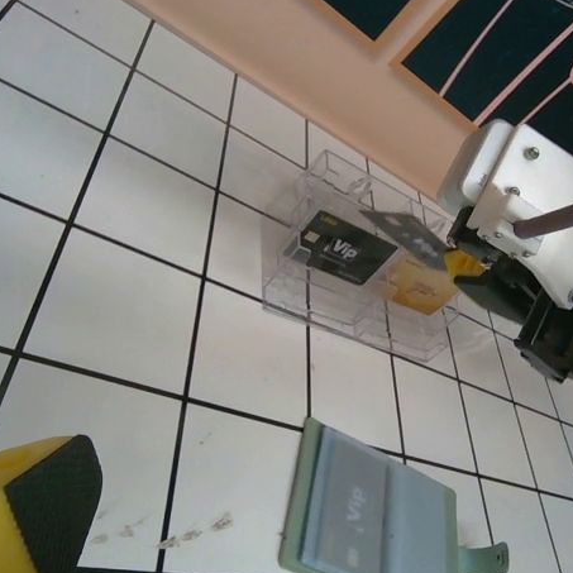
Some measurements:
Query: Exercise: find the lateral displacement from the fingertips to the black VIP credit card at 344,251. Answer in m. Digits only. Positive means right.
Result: 0.007
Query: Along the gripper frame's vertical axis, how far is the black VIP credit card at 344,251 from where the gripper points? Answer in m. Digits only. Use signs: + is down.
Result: 0.098
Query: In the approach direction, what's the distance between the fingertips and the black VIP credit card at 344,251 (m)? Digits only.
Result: 0.327
